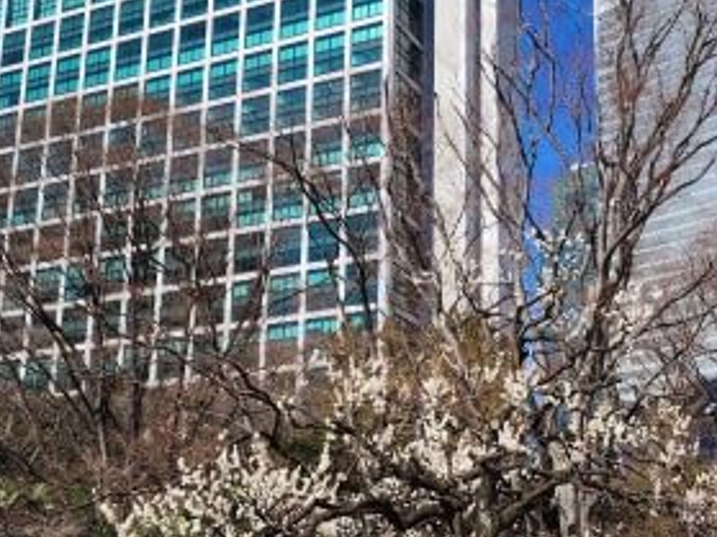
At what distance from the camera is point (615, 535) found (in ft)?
34.9

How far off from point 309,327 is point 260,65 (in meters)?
27.4

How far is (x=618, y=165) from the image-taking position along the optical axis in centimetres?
1425

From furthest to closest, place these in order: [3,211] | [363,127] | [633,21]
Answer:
[3,211]
[363,127]
[633,21]

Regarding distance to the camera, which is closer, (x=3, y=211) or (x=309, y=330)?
(x=3, y=211)

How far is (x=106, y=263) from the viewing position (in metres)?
26.0

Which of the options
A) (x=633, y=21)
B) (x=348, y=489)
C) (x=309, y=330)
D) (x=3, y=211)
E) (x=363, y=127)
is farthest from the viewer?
(x=309, y=330)

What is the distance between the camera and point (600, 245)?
1420 cm

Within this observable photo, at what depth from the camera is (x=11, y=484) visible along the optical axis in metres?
21.5

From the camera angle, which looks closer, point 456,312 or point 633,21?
point 456,312

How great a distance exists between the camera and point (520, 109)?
15347 mm

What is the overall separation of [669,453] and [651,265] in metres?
17.2

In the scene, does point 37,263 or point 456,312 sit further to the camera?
point 37,263

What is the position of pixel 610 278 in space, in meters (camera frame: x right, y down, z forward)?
(2.97, 0.12, 12.54)

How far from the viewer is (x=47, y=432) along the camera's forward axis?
25190 mm

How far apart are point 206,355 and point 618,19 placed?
925cm

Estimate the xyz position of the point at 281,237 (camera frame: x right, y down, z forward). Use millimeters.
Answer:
(-1981, -775, 29089)

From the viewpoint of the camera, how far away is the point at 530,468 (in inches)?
394

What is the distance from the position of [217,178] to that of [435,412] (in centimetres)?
2087

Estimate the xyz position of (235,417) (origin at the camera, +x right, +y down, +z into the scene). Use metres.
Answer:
(-1.65, 2.03, 14.76)

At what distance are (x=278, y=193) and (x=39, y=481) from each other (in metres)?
8.77

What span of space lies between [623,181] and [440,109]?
5300mm

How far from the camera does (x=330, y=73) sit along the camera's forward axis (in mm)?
76898
